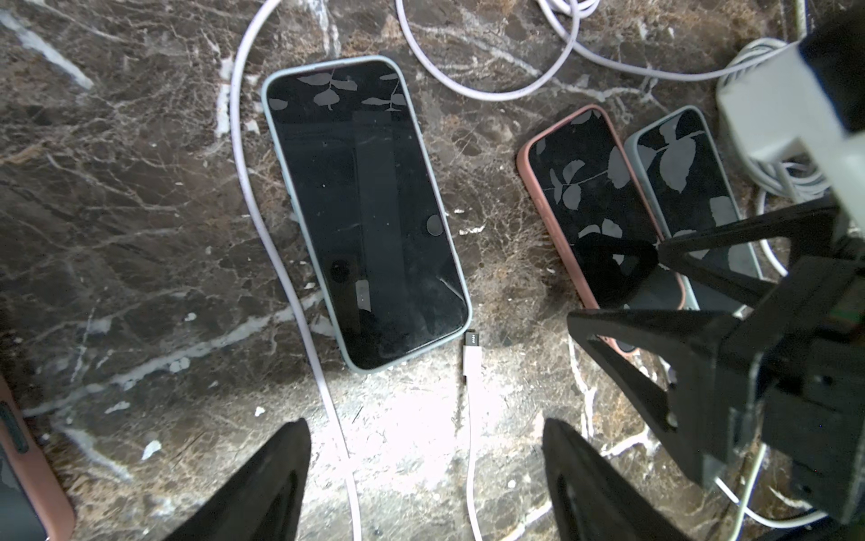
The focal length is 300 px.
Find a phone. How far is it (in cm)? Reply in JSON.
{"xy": [358, 175], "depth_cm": 16.2}
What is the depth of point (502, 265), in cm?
19.0
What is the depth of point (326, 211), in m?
0.157
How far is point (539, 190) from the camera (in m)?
0.189
